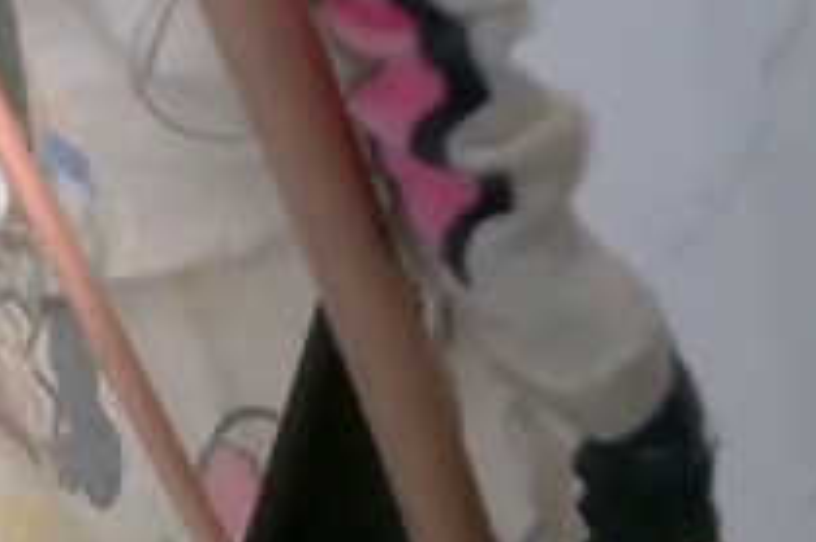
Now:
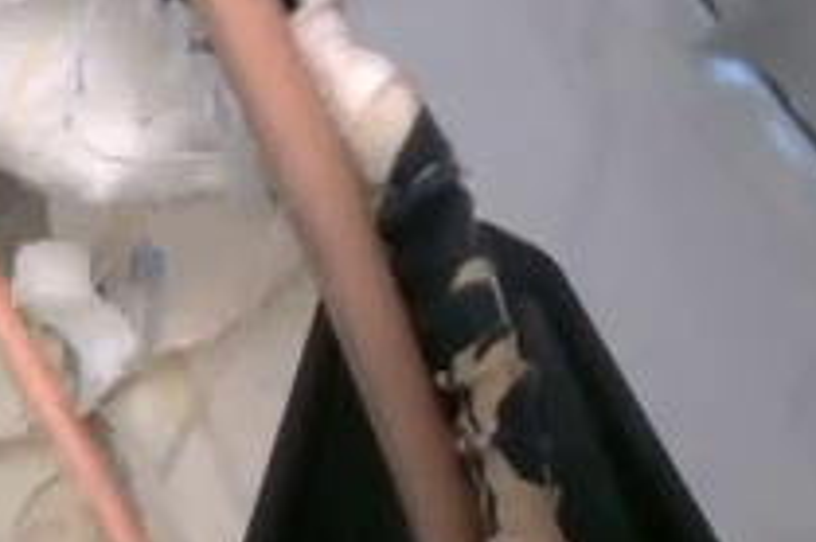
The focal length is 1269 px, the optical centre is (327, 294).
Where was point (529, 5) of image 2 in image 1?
out of view
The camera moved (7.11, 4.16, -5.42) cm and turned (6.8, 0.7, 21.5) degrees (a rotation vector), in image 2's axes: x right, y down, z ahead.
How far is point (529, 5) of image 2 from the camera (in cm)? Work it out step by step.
In image 1: out of view, so can't triangulate
Depth ≈ 154.1 cm
